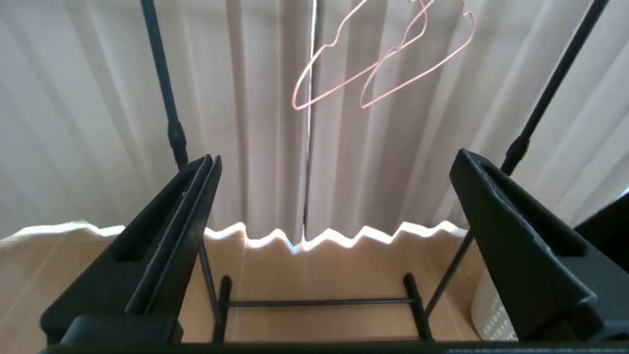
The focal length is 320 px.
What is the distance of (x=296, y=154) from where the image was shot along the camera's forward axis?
1.135 metres

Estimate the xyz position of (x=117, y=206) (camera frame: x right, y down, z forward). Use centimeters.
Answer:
(-81.6, 12.3, 132.8)

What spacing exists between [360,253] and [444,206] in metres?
0.433

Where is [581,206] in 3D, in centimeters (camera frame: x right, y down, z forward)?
(125.2, 13.8, 148.3)

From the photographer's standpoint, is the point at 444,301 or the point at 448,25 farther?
the point at 444,301

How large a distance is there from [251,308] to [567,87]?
1366 mm

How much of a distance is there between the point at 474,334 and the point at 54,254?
1.753 metres

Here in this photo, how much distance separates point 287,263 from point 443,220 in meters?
0.753

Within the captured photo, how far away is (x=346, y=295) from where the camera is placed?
4.285 ft

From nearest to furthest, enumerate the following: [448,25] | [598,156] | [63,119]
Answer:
1. [448,25]
2. [63,119]
3. [598,156]

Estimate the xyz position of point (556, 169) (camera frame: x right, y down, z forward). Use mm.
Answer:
(1005, -29, 1311)

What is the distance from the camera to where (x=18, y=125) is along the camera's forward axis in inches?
42.19

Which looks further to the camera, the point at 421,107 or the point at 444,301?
the point at 444,301

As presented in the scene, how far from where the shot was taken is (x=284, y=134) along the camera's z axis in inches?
44.06

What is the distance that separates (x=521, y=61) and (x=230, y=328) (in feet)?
4.409

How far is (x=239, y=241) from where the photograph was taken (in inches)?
58.45

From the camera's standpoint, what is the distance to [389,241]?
60.62 inches

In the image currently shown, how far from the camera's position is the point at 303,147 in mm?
1101

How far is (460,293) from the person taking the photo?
4.393 feet

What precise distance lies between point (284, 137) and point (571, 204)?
4.474ft

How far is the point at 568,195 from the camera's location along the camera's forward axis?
1.425 meters

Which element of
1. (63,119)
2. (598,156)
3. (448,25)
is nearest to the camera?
(448,25)
